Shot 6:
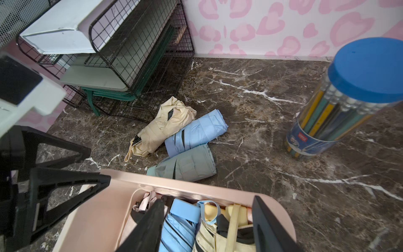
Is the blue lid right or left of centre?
right
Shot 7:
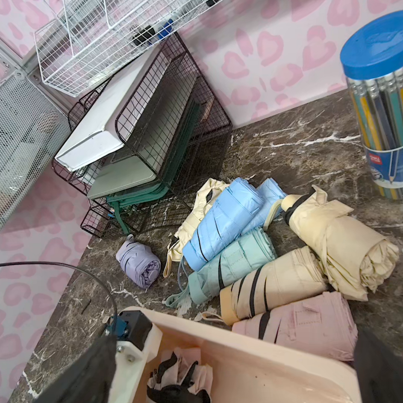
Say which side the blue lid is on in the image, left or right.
right
